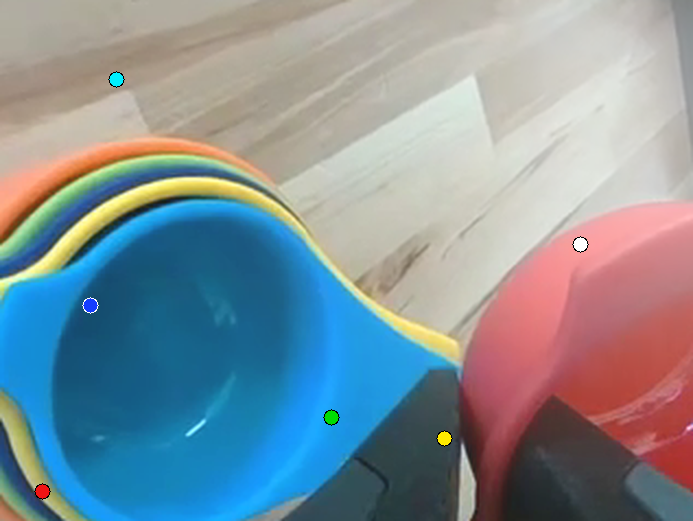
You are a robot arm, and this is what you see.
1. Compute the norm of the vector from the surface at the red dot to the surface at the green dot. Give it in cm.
The distance of the surface at the red dot from the surface at the green dot is about 6.2 cm.
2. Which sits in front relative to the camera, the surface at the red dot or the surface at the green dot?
Comparing the surface at the red dot and the surface at the green dot, the smaller distance from the camera belongs to the surface at the red dot.
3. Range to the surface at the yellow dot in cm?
The camera is separated from the surface at the yellow dot by 7.8 cm.
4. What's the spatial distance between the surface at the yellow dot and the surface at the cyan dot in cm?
The distance from the surface at the yellow dot to the surface at the cyan dot is 15.3 cm.
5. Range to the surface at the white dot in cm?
Looking through the camera, the surface at the white dot is about 9.0 cm away.
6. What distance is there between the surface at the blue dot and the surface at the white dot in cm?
The Euclidean distance from the surface at the blue dot to the surface at the white dot measures 8.8 cm.
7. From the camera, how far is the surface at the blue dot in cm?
The surface at the blue dot sits 13.3 cm from the camera.
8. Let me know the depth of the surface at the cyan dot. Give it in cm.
The surface at the cyan dot is at a depth of 19.5 cm.
